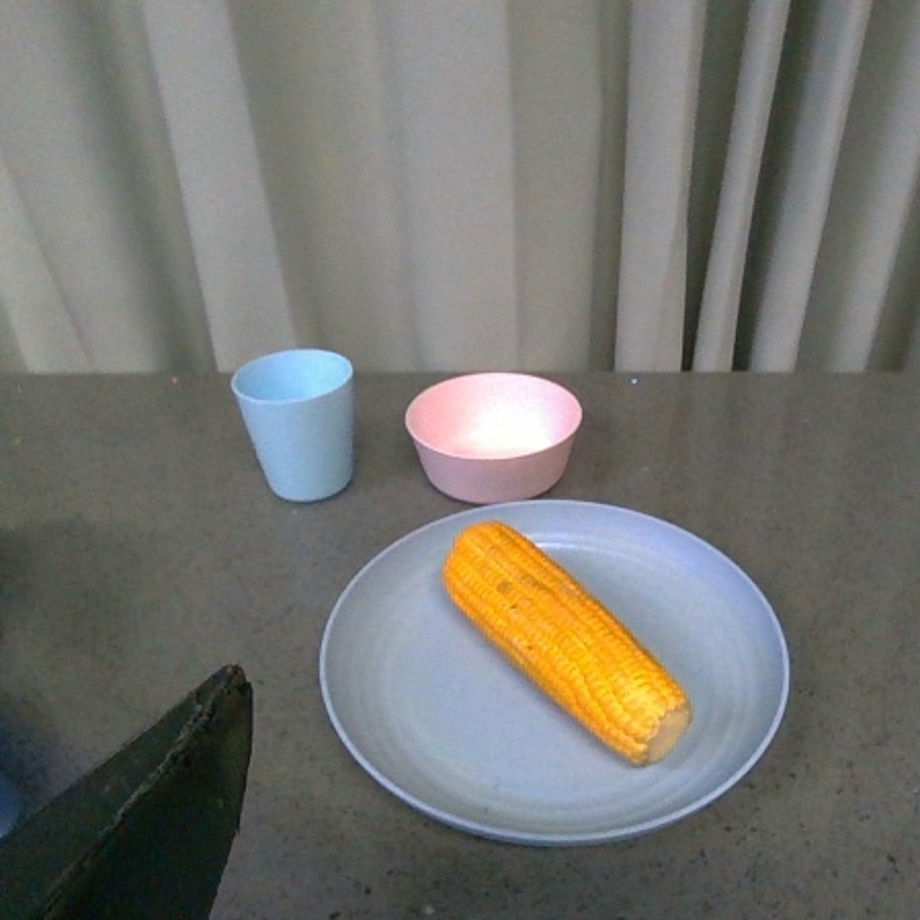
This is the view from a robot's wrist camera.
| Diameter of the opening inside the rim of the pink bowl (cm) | 10.9 cm |
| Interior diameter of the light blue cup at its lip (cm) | 7.0 cm |
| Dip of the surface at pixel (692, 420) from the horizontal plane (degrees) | 0 deg |
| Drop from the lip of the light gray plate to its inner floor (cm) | 2.4 cm |
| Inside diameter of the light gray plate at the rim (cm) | 21.3 cm |
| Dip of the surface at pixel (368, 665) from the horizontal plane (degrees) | 33 deg |
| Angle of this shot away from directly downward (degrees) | 59 deg |
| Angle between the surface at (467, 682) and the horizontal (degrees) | 2 deg |
